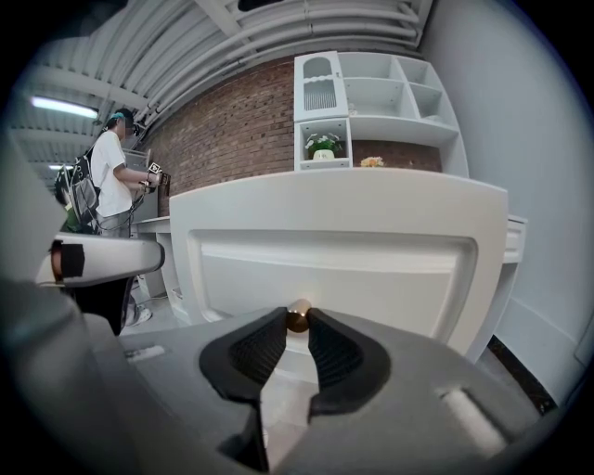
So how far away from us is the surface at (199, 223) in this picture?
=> 12.3 cm.
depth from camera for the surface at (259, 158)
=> 105.8 cm.
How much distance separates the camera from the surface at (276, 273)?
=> 11.6 cm.
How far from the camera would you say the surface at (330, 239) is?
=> 10.5 cm.
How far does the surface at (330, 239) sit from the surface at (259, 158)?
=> 121.6 cm.
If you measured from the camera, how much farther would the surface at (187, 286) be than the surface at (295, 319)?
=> 4.4 cm.
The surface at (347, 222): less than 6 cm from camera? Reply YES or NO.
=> NO.
